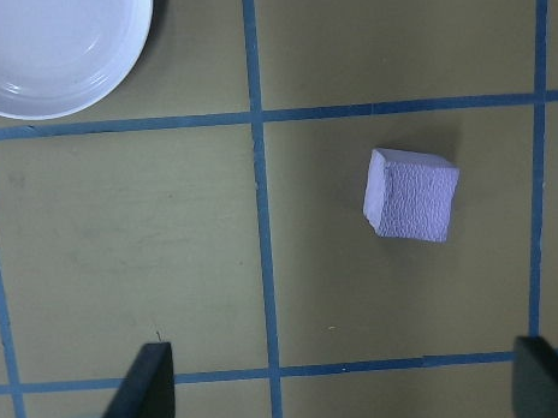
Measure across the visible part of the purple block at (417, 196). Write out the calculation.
Actual size: about 7.3 cm
Edge pixels: (366, 189), (453, 202)
Size in the image = sqrt((453 - 366)^2 + (202 - 189)^2) = 88 px
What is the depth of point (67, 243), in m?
0.491
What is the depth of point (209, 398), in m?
0.522
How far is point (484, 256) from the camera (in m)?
0.498
